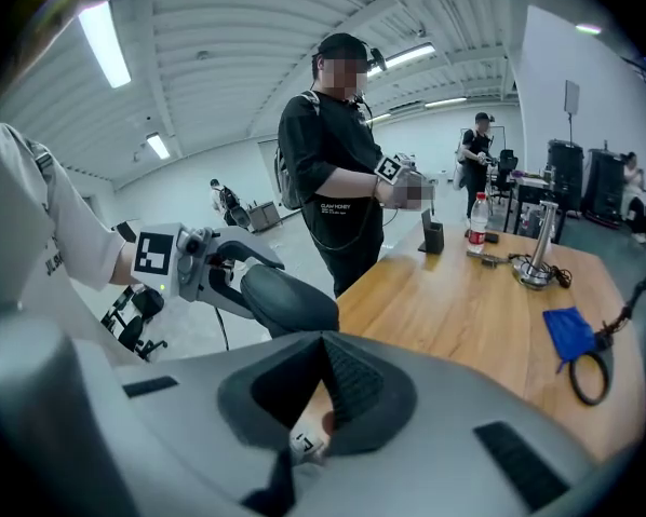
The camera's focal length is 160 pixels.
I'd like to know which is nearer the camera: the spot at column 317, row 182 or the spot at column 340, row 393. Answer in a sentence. That would be the spot at column 340, row 393.
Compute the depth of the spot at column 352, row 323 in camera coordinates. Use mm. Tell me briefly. Maybe 431 mm.
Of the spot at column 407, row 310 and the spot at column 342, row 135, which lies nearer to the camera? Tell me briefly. the spot at column 407, row 310
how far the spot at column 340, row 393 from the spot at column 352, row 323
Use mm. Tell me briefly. Estimated: 369 mm.
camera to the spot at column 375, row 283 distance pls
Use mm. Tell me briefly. Depth: 540 mm.
